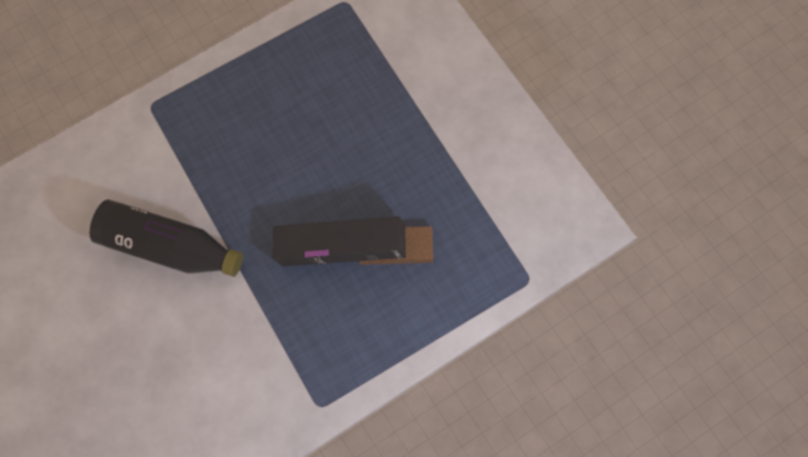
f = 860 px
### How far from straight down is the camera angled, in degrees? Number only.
17

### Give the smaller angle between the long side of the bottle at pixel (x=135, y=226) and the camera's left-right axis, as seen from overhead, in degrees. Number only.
18

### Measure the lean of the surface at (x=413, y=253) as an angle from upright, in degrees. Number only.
90

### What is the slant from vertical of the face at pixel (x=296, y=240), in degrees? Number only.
80

